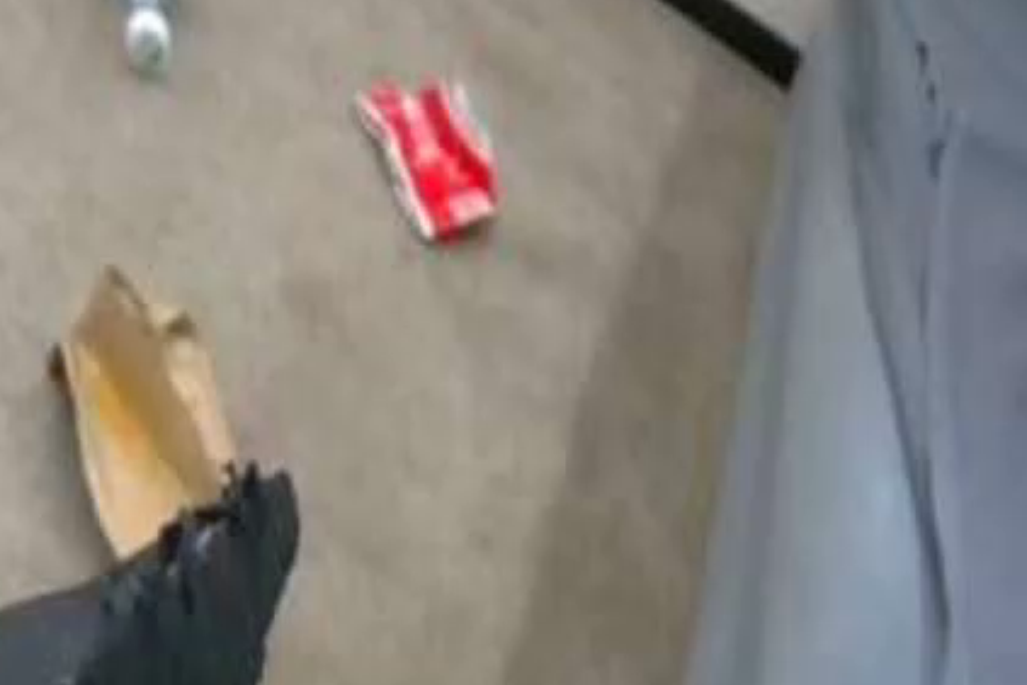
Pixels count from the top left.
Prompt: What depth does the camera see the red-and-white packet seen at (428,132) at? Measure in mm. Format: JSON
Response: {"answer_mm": 1058}

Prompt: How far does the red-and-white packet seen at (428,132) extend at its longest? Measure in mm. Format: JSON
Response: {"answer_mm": 145}

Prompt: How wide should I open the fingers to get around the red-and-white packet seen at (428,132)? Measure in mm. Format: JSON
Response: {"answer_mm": 94}

